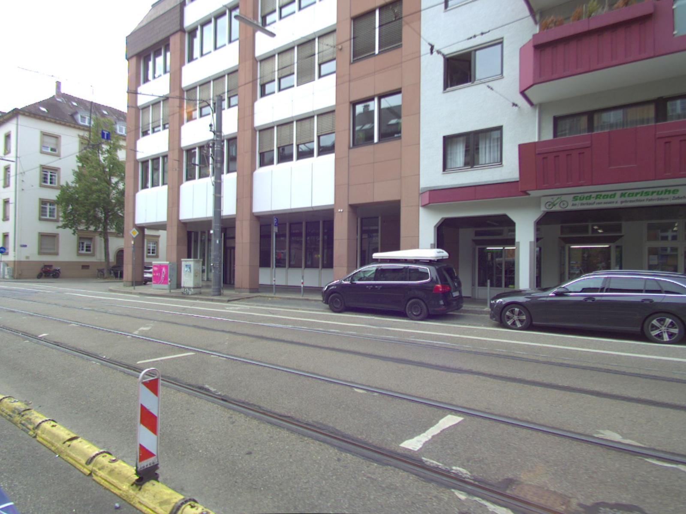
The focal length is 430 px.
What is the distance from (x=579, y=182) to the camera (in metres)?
11.6

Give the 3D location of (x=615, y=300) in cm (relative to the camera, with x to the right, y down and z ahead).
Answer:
(589, 91, 983)

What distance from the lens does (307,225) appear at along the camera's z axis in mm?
23787

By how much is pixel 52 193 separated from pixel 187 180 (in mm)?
24951

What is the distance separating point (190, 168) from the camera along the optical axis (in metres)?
24.9

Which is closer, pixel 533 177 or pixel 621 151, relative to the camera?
pixel 621 151

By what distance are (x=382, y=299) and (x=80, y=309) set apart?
33.0 ft

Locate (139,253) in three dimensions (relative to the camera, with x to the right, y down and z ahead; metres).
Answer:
(-13.17, -0.20, 26.73)

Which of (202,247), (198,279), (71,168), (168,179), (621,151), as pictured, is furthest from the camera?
(71,168)

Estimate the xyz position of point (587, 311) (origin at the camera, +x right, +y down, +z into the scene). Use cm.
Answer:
(547, 119, 1010)

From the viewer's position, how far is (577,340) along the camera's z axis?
382 inches

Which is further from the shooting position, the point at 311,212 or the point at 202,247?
the point at 202,247

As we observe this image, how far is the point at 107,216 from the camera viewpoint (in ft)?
128

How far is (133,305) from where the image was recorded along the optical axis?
623 inches

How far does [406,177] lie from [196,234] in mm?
20089

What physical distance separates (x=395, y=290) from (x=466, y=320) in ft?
7.25

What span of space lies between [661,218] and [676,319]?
7.26m

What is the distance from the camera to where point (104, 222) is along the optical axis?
128ft

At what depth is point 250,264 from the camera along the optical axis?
20.3 metres

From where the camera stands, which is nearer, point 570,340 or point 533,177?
point 570,340

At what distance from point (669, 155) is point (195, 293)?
17.8 metres

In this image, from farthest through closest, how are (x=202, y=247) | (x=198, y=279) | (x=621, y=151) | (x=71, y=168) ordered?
1. (x=71, y=168)
2. (x=202, y=247)
3. (x=198, y=279)
4. (x=621, y=151)

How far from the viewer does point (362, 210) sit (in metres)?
18.2
